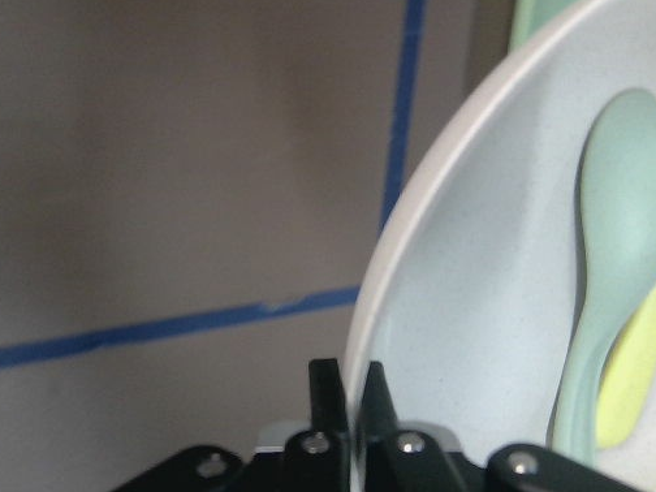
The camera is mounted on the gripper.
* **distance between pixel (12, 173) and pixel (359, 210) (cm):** 14.7
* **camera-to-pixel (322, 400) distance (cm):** 13.2
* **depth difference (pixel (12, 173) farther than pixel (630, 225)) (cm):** 4.2
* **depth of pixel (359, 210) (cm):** 28.6
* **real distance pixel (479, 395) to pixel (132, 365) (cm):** 15.5
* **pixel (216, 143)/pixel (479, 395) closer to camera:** pixel (479, 395)
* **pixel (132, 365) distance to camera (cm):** 26.9
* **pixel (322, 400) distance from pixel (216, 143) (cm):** 14.5
